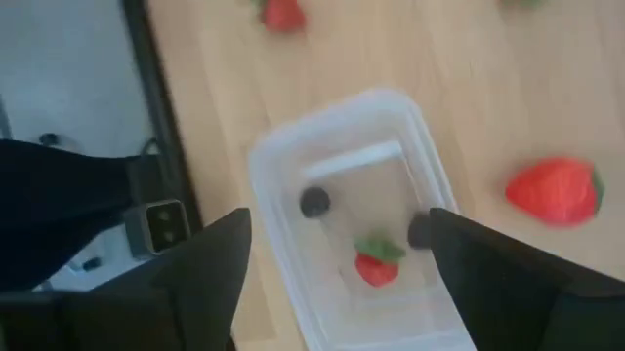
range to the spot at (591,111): 0.199 m
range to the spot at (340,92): 0.244 m
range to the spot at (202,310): 0.076 m
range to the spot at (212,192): 0.284 m
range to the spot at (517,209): 0.215 m
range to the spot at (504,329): 0.071 m
